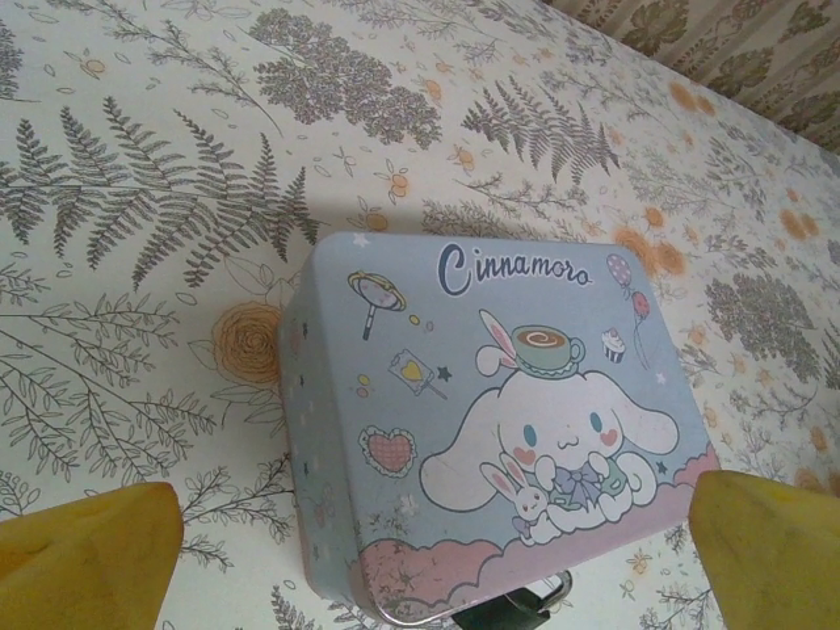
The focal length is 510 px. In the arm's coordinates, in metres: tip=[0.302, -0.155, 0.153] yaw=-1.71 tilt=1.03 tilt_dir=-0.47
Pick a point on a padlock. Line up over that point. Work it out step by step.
Padlock: at (538, 610)
Going straight down, the gripper lands at: (270, 548)
Gap right in the image ≈ 0.108 m
Gap up in the image ≈ -0.023 m
Image right, in the arm's axes = (cos(yaw), sin(yaw)) = (cos(-1.71), sin(-1.71)) = (-0.139, -0.990)
Image up, in the arm's axes = (-sin(yaw), cos(yaw)) = (0.990, -0.139)
Move = gap right × image right + gap up × image up = 0.108 × (-0.139, -0.990) + (-0.023) × (0.990, -0.139) = (-0.038, -0.104) m
Target = tip + move = (0.302, -0.155) + (-0.038, -0.104) = (0.264, -0.259) m
Distance to move = √((-0.038)² + (-0.104)²) = 0.111 m
Lined up to begin with (within 0.02 m)? 0.111 ≥ 0.02, so no
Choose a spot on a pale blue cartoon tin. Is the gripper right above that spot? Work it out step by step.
Pale blue cartoon tin: at (499, 433)
Going straight down, the gripper lands at: (270, 548)
Gap right in the image ≈ 0.060 m
Gap up in the image ≈ 0.035 m
Image right, in the arm's axes = (cos(yaw), sin(yaw)) = (cos(-1.71), sin(-1.71)) = (-0.139, -0.990)
Image up, in the arm's axes = (-sin(yaw), cos(yaw)) = (0.990, -0.139)
Move = gap right × image right + gap up × image up = 0.060 × (-0.139, -0.990) + 0.035 × (0.990, -0.139) = (0.026, -0.064) m
Target = tip + move = (0.302, -0.155) + (0.026, -0.064) = (0.328, -0.219) m
Distance to move = √(0.026² + (-0.064)²) = 0.069 m
Lined up (within 0.02 m)? 0.069 ≥ 0.02, so no
